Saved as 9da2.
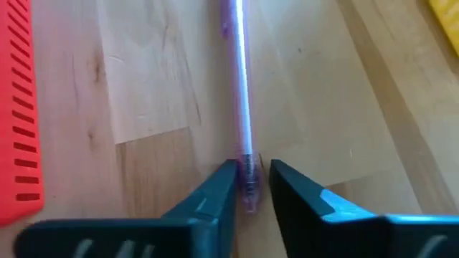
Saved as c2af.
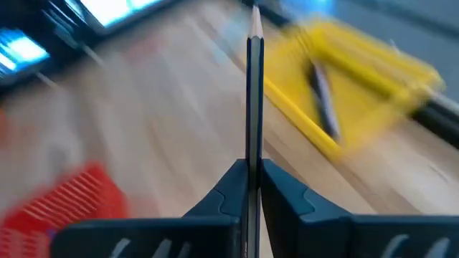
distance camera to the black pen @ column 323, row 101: 27.4 cm
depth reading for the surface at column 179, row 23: 49.3 cm
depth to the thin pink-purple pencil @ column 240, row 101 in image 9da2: 10.9 cm
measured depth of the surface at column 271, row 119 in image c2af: 28.5 cm
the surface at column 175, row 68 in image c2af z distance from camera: 40.2 cm
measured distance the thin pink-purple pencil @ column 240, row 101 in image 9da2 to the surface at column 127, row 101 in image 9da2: 5.5 cm
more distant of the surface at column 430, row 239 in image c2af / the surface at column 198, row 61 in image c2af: the surface at column 198, row 61 in image c2af
